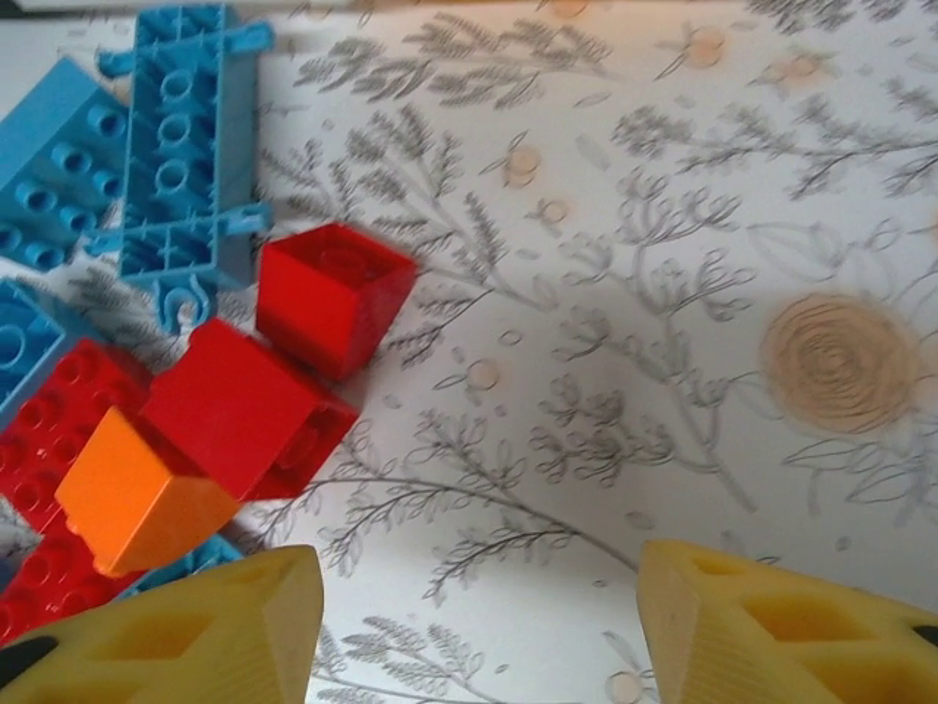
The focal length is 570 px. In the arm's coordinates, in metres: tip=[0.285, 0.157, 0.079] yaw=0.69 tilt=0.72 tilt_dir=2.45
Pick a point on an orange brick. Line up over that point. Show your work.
Orange brick: at (138, 502)
Spot straight below the gripper: (517, 543)
Offset right in the image ≈ -0.089 m
Offset up in the image ≈ 0.011 m
Image right, in the arm's axes = (cos(yaw), sin(yaw)) = (cos(0.69), sin(0.69)) = (0.771, 0.637)
Image up, in the arm's axes = (-sin(yaw), cos(yaw)) = (-0.637, 0.771)
Move = offset right × image right + offset up × image up = -0.089 × (0.771, 0.637) + 0.011 × (-0.637, 0.771) = (-0.076, -0.048) m
New position = tip + move = (0.285, 0.157) + (-0.076, -0.048) = (0.209, 0.109) m
Distance to move = √((-0.076)² + (-0.048)²) = 0.090 m
Lined up to begin with (within 0.02 m)? 0.090 ≥ 0.02, so no
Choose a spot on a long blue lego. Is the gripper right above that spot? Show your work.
Long blue lego: at (63, 138)
Spot straight below the gripper: (517, 543)
Offset right in the image ≈ -0.131 m
Offset up in the image ≈ 0.120 m
Image right, in the arm's axes = (cos(yaw), sin(yaw)) = (cos(0.69), sin(0.69)) = (0.771, 0.637)
Image up, in the arm's axes = (-sin(yaw), cos(yaw)) = (-0.637, 0.771)
Move = offset right × image right + offset up × image up = -0.131 × (0.771, 0.637) + 0.120 × (-0.637, 0.771) = (-0.177, 0.009) m
New position = tip + move = (0.285, 0.157) + (-0.177, 0.009) = (0.108, 0.166) m
Distance to move = √((-0.177)² + 0.009²) = 0.177 m
Lined up (within 0.02 m)? 0.177 ≥ 0.02, so no
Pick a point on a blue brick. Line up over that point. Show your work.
Blue brick: at (40, 329)
Spot straight below the gripper: (517, 543)
Offset right in the image ≈ -0.139 m
Offset up in the image ≈ 0.063 m
Image right, in the arm's axes = (cos(yaw), sin(yaw)) = (cos(0.69), sin(0.69)) = (0.771, 0.637)
Image up, in the arm's axes = (-sin(yaw), cos(yaw)) = (-0.637, 0.771)
Move = offset right × image right + offset up × image up = -0.139 × (0.771, 0.637) + 0.063 × (-0.637, 0.771) = (-0.147, -0.040) m
New position = tip + move = (0.285, 0.157) + (-0.147, -0.040) = (0.138, 0.117) m
Distance to move = √((-0.147)² + (-0.040)²) = 0.152 m
Lined up to begin with (within 0.02 m)? 0.152 ≥ 0.02, so no
